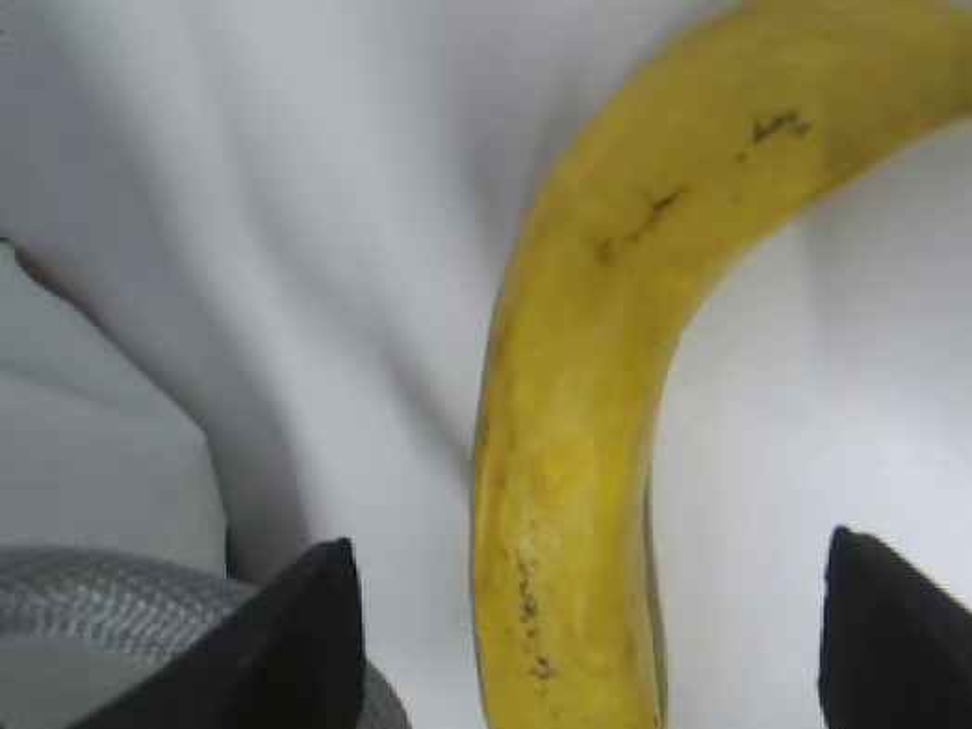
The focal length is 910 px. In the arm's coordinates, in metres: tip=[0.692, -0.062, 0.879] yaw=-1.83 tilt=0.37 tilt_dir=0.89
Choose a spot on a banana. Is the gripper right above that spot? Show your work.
Banana: pixel (613, 466)
Going straight down, the gripper lands at: (704, 437)
Gap right in the picture ~ -0.010 m
Gap up in the picture ~ 0.003 m
Picture right, in the arm's axes = (cos(yaw), sin(yaw)) = (cos(-1.83), sin(-1.83)) = (-0.256, -0.967)
Picture up, in the arm's axes = (-sin(yaw), cos(yaw)) = (0.967, -0.256)
Move = gap right * picture right + gap up * picture up = -0.010 * (-0.256, -0.967) + 0.003 * (0.967, -0.256) = (0.005, 0.009) m
New position = tip + move = (0.692, -0.062) + (0.005, 0.009) = (0.697, -0.053) m
Distance to move = sqrt(0.005**2 + 0.009**2) = 0.010 m
Lined up (within 0.02 m)? 0.010 < 0.02, so yes
